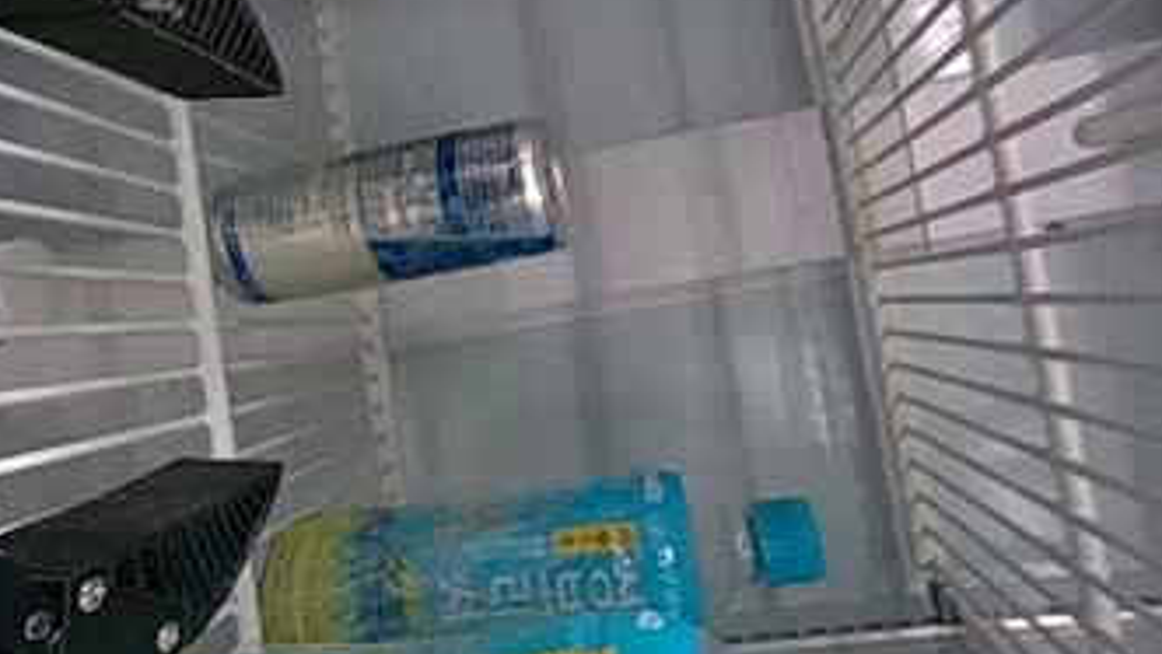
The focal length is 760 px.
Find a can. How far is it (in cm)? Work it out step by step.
Location: (435, 204)
Edge pixels: (373, 151), (399, 278)
Span in the image = √((399 - 373)² + (278 - 151)²) = 130 px
Physical span ≈ 4.9 cm
Depth = focal length × physical span / span in the image = 760 × 4.9 / 130 = 28.6 cm
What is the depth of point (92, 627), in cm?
11.3
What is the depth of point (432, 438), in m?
0.461
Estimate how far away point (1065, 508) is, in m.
0.230
